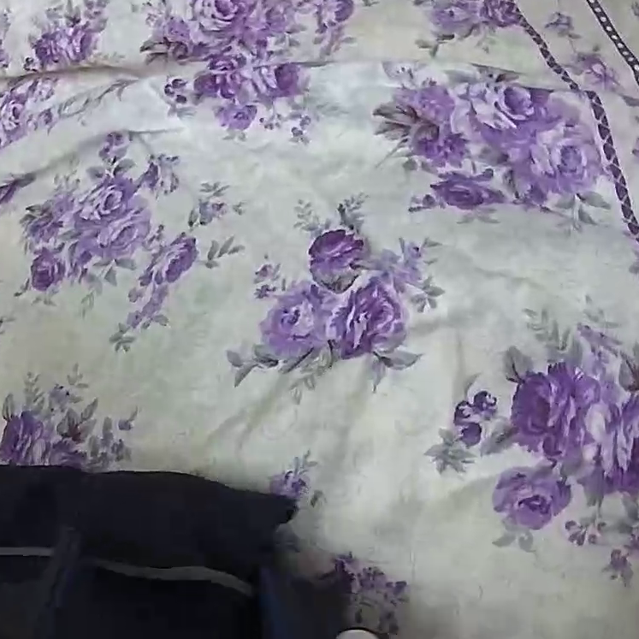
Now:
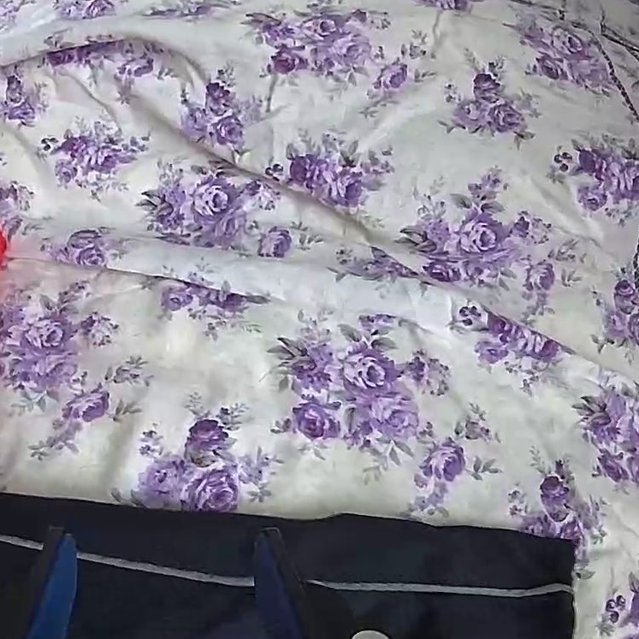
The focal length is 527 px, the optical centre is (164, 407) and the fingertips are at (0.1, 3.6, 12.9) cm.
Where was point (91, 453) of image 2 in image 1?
out of view
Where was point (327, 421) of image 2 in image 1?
[56, 266]
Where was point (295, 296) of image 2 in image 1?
[31, 163]
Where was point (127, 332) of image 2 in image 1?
out of view
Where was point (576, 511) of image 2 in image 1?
[376, 269]
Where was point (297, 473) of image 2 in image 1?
[24, 326]
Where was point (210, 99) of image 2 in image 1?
out of view
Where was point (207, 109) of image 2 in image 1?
out of view
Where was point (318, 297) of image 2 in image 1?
[44, 154]
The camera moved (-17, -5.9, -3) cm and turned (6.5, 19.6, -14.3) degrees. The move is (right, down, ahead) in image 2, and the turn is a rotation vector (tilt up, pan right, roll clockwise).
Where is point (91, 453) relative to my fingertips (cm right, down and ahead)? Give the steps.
In image 1: out of view, so can't triangulate
Estimated depth ≈ 22.4 cm
Right of the camera = (x - centre x) × depth / focal length = (91 - 164) × 22.4 / 527 = -3.1 cm
Down from the camera = (y - centre y) × depth / focal length = (453 - 407) × 22.4 / 527 = 2.0 cm
Offset = (right, down, depth) - fingertips = (-3.1, 2.0, 22.4) - (0.1, 3.6, 12.9) = (-3.2, -1.6, 9.5) cm
Would the fingertips close on that exact spot? no
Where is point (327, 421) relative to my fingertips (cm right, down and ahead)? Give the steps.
In image 1: (56, 266)
Lens distortion: small
Corrected for the turn = (56, 266) rotated by (-6.5, -19.6, 14.3) degrees = (-109, 266)
Disparity in x = -109 - 327 = -436 px
Pixels from centre = -109 - 164 = -273 px
Depth = (focal length × move right - pixels from centre × move ahead) / disparity = (527 × (-17) - (-273) × (-3)) / (-436) = (-8959 - 819) / (-436) = -9778 / (-436) = 22.4 cm
Right of the camera ≈ 7.2 cm
Down from the camera ≈ 0.6 cm
Offset = (right, down, depth) - fingertips = (7.2, 0.6, 22.4) - (0.1, 3.6, 12.9) = (7.1, -3.0, 9.5) cm
Would the fingertips close on that exact spot? no
